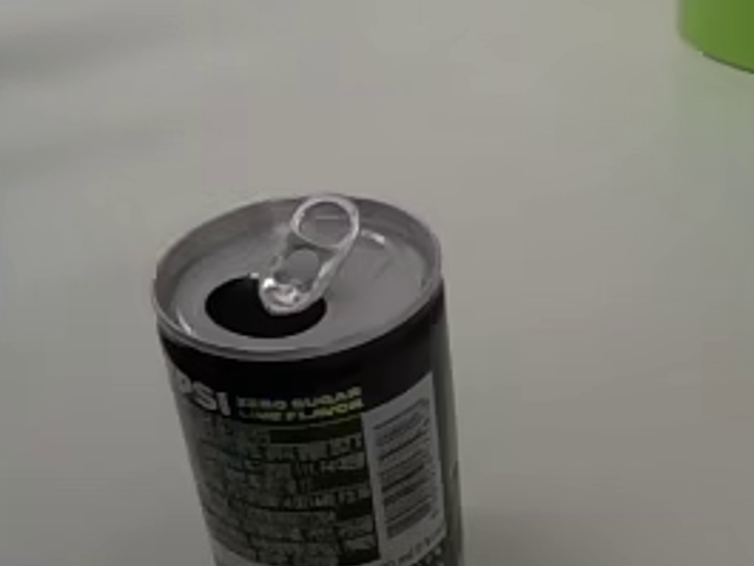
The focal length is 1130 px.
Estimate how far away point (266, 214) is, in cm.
21.3
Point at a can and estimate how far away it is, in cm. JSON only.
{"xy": [311, 382], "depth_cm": 18.3}
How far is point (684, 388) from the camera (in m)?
0.332
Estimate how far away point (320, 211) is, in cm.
20.4
